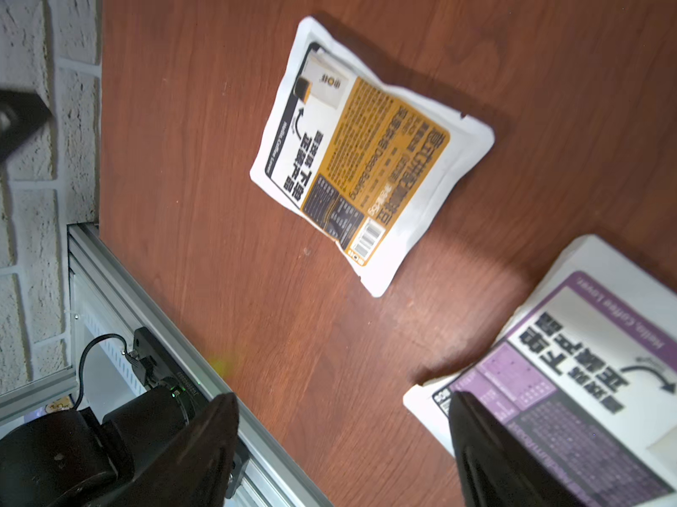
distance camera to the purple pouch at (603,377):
117 mm
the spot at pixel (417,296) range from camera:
156 mm
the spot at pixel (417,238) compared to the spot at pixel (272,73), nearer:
The spot at pixel (417,238)
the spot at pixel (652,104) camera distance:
98 mm
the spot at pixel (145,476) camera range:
68 mm
